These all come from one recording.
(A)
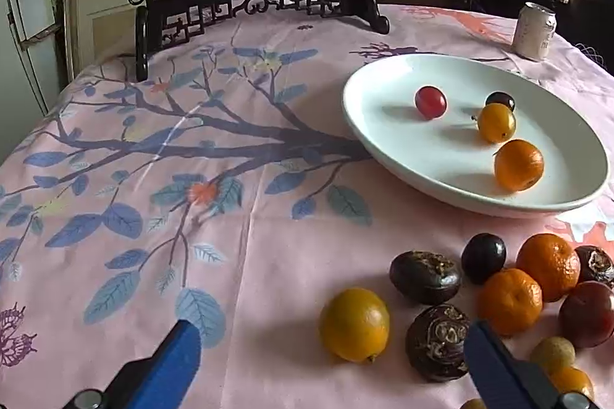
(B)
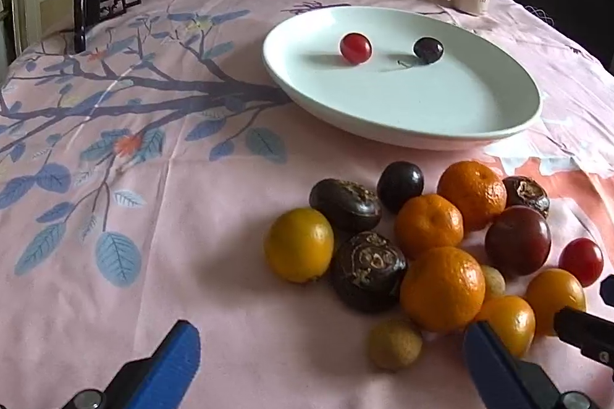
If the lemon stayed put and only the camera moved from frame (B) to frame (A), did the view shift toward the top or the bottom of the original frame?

the top

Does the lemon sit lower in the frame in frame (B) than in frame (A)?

no

